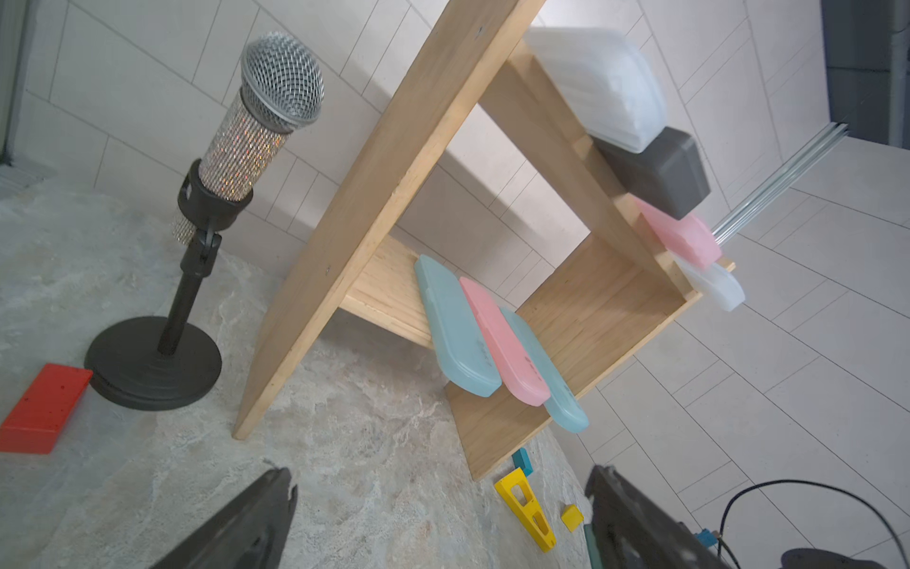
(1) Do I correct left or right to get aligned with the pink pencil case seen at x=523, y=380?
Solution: Right
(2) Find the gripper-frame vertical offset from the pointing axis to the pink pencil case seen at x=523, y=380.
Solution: Down by 15.1 cm
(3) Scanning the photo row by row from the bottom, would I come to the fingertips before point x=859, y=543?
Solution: No
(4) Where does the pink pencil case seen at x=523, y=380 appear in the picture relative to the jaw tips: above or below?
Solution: Above
